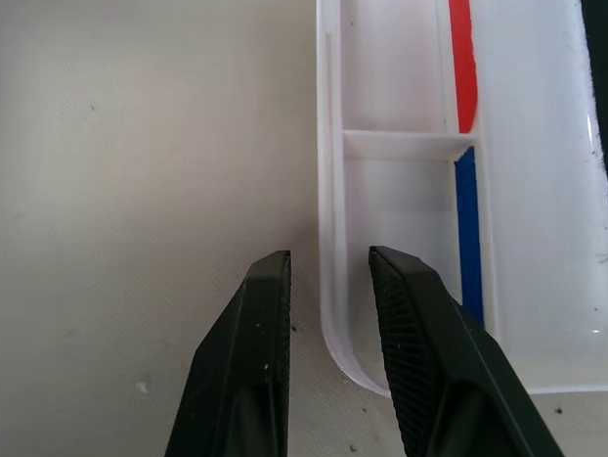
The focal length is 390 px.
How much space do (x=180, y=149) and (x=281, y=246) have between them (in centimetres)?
4.0

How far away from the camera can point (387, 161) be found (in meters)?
0.106

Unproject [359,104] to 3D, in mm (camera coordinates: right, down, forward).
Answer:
(15, -35, 107)

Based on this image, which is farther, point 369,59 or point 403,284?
point 369,59

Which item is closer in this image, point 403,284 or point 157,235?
point 403,284

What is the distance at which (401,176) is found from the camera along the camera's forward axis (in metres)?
0.106

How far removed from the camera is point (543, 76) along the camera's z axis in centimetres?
11.1

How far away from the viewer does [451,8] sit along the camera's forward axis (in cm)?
11.8

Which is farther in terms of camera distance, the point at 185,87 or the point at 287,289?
the point at 185,87

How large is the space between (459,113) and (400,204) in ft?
0.101

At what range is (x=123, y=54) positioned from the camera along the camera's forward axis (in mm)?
114

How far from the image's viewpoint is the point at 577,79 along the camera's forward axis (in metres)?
0.110

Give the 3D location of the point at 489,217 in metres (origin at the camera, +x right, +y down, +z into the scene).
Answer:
(0.047, -0.003, 0.098)

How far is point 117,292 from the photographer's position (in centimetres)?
10.1

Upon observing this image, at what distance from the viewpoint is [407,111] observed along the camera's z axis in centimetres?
10.8

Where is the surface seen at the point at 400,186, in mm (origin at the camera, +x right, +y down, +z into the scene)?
(26, -11, 105)

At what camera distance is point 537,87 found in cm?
11.2

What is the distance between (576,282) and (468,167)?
4.0 centimetres

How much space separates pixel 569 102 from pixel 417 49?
46 mm

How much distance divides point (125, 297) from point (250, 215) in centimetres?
3.9

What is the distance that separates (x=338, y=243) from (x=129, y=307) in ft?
0.188
